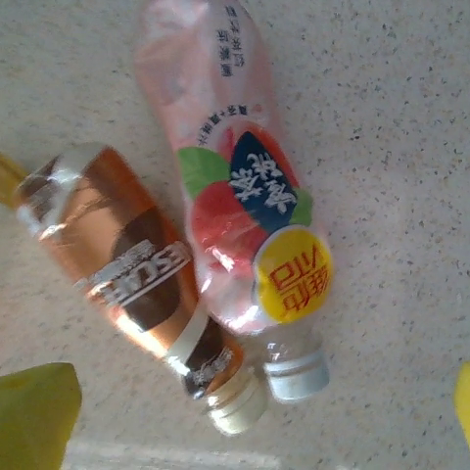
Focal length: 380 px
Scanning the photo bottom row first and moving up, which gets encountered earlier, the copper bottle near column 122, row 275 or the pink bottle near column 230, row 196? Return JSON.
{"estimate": "the copper bottle"}
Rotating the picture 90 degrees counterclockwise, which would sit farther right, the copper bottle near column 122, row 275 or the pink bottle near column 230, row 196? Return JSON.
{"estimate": "the copper bottle"}
